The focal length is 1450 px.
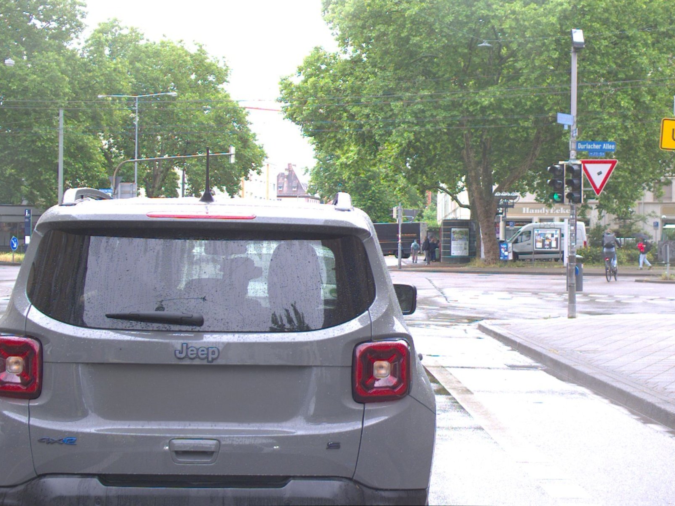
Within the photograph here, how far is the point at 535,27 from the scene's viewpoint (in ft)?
224

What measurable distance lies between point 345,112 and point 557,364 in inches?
2191

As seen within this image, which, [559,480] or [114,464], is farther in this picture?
[559,480]

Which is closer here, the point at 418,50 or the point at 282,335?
the point at 282,335

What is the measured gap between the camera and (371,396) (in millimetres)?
5090

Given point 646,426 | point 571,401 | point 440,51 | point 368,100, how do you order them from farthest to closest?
1. point 440,51
2. point 368,100
3. point 571,401
4. point 646,426

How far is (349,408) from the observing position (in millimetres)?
4945

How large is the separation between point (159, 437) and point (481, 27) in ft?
217

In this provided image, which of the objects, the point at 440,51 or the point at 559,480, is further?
the point at 440,51

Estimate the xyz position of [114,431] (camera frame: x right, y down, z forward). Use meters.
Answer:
(-0.76, 0.60, 4.92)

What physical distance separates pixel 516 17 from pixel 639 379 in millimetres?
54991

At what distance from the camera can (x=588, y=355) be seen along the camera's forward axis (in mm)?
18579

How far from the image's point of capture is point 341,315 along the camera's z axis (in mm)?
5148

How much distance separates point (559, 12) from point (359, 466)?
219 feet

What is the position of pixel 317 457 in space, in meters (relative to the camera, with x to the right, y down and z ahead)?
(-0.07, 0.69, 4.90)

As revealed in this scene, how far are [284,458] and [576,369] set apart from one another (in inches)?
496

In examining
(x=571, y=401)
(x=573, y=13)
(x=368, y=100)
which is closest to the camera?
(x=571, y=401)

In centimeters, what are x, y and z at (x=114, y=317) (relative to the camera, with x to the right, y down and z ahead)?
(-76, 22, 492)

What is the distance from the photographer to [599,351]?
1914 centimetres

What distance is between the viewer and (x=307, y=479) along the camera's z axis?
16.1 ft

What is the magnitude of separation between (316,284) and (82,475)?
103cm

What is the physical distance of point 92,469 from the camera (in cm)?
495

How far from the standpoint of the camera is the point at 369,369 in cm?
504
